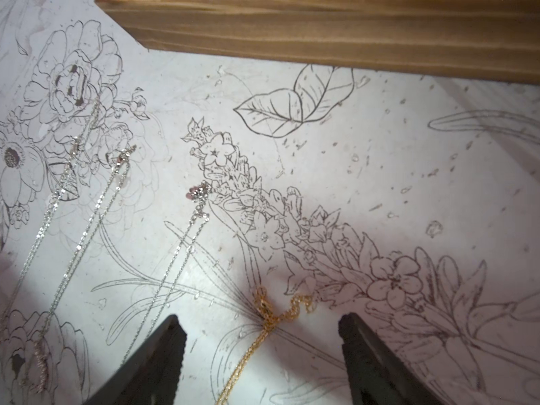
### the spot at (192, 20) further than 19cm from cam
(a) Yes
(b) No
(b)

